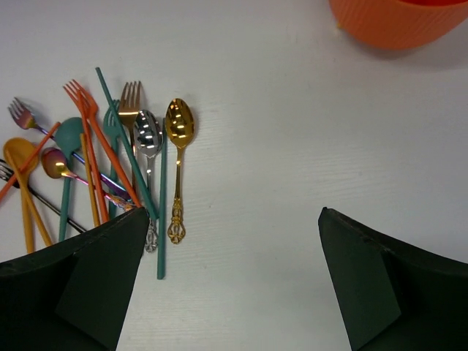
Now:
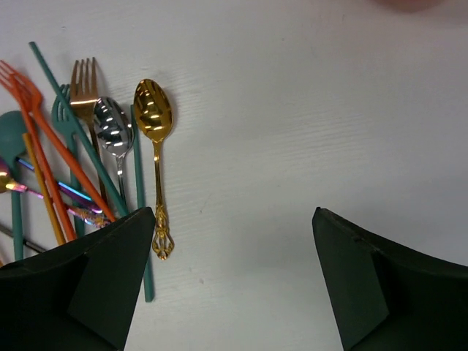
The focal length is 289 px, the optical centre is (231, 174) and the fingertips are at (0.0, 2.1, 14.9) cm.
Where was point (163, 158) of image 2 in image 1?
[184, 161]
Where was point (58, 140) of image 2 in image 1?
[105, 140]
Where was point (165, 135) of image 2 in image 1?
[187, 143]
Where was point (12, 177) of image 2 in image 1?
[67, 167]
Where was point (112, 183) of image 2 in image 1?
[142, 178]
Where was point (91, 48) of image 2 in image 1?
[138, 74]
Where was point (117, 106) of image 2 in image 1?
[153, 117]
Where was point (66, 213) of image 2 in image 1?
[103, 199]
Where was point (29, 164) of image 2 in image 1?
[81, 158]
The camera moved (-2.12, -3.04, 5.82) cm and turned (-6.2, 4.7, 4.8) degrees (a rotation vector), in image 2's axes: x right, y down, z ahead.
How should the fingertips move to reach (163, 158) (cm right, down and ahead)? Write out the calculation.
Match in image 1: (184, 161)
Lens distortion: small
With the camera's turn undone = (184, 161) rotated by (6.2, -4.7, -4.8) degrees = (156, 134)
Parallax in y = 134 - 158 = -24 px
Pixels from centre = 134 - 174 = -40 px
Depth = (focal length × move down - pixels from centre × move ahead) / parallax = (289 × (-3.04) - (-40) × 5.82) / (-24) = (-878.56 - (-232.8)) / (-24) = -645.76 / (-24) = 26.9 cm
Right of the camera = (x - centre x) × depth / focal length = (163 - 231) × 26.9 / 289 = -6.3 cm
Down from the camera = (y - centre y) × depth / focal length = (158 - 174) × 26.9 / 289 = -1.5 cm
From the fingertips = (right, down, depth) - fingertips = (-6.3, -1.5, 26.9) - (0.0, 2.1, 14.9) = (-6.3, -3.6, 12.0) cm
Would closing now pinch that exact spot? no
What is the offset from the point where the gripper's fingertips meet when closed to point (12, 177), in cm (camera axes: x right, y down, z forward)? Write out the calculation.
Match in image 1: (67, 167)
Lens distortion: small
With the camera's turn undone = (67, 167) rotated by (6.2, -4.7, -4.8) degrees = (32, 150)
Parallax in y = 150 - 177 = -27 px
Pixels from centre = 150 - 174 = -24 px
Depth = (focal length × move down - pixels from centre × move ahead) / parallax = (289 × (-3.04) - (-24) × 5.82) / (-27) = (-878.56 - (-139.68)) / (-27) = -738.88 / (-27) = 27.4 cm
Right of the camera ≈ -21.1 cm
Down from the camera ≈ 0.3 cm
From the fingertips = (right, down, depth) - fingertips = (-21.1, 0.3, 27.4) - (0.0, 2.1, 14.9) = (-21.1, -1.8, 12.5) cm
Would closing now pinch that exact spot? no
